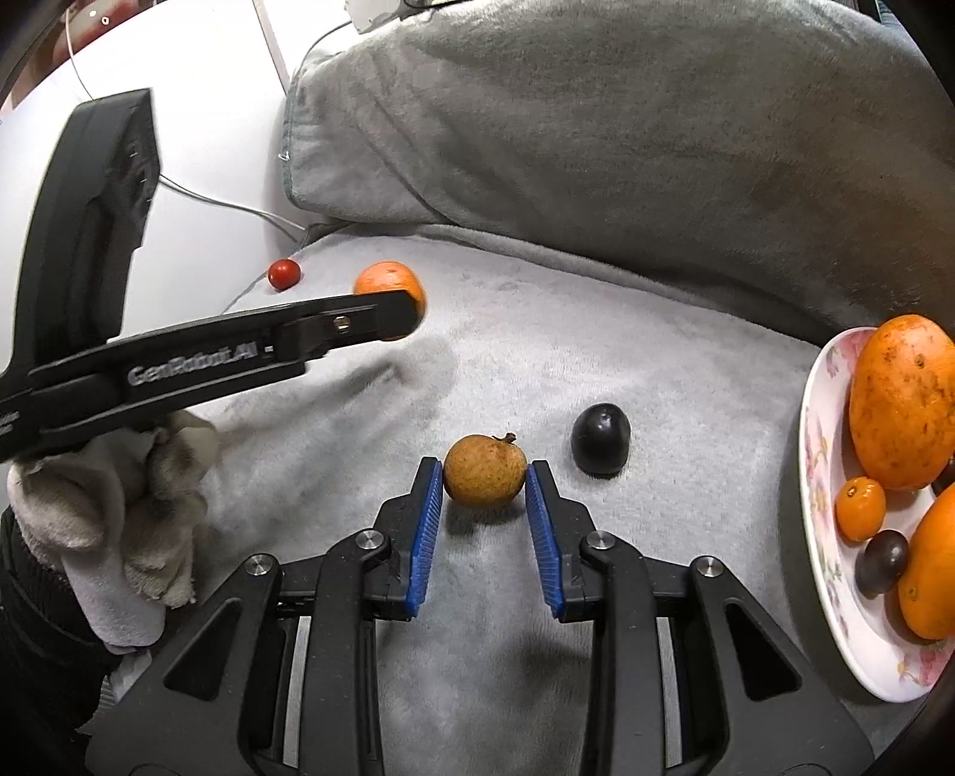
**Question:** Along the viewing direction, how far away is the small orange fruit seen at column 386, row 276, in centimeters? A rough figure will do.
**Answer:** Roughly 15 centimeters from the viewpoint.

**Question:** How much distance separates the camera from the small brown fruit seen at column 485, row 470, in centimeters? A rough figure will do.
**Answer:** I'd say 11 centimeters.

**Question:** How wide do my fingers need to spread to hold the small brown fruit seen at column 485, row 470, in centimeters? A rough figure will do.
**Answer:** Maybe 3 centimeters.

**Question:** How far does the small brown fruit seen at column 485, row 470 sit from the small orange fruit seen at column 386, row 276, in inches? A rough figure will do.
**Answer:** It comes to 4 inches.

